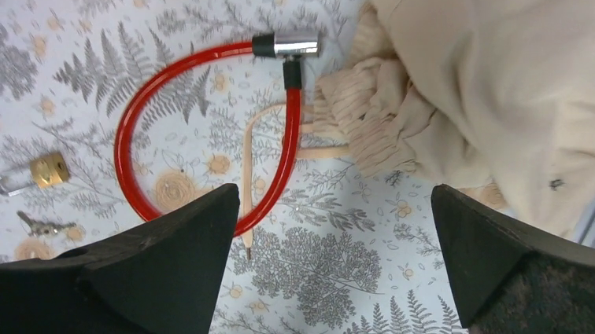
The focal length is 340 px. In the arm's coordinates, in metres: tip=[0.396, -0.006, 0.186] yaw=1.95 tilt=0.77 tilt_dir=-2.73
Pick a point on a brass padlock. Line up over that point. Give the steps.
Brass padlock: at (45, 173)
Where the gripper would land: (344, 149)
Error right in the picture ≈ -0.296 m
Error up in the picture ≈ -0.022 m
Picture right, in the arm's axes = (cos(yaw), sin(yaw)) = (cos(1.95), sin(1.95)) = (-0.370, 0.929)
Picture up, in the arm's axes = (-sin(yaw), cos(yaw)) = (-0.929, -0.370)
Move = error right * picture right + error up * picture up = -0.296 * (-0.370, 0.929) + (-0.022) * (-0.929, -0.370) = (0.130, -0.267) m
New position = tip + move = (0.396, -0.006) + (0.130, -0.267) = (0.526, -0.273) m
Length of the move = sqrt(0.130^2 + (-0.267)^2) = 0.297 m
Already lined up (within 0.02 m)? 0.297 >= 0.02, so no
